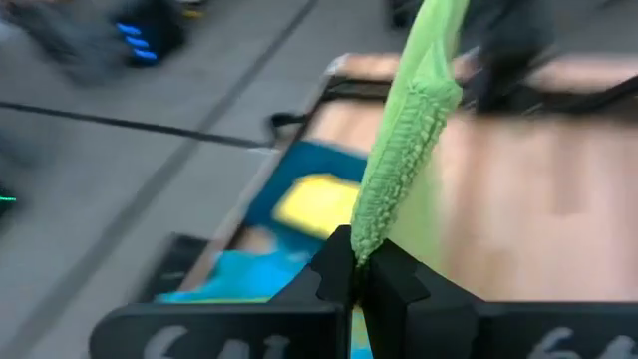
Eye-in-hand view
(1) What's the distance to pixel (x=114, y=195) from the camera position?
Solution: 206 cm
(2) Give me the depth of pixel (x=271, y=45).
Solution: 284 cm
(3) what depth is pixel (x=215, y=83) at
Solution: 266 cm
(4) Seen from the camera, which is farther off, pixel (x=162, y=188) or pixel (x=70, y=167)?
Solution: pixel (x=70, y=167)
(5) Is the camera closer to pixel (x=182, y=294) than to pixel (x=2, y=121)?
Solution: yes
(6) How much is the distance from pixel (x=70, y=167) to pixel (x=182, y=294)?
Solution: 255 cm
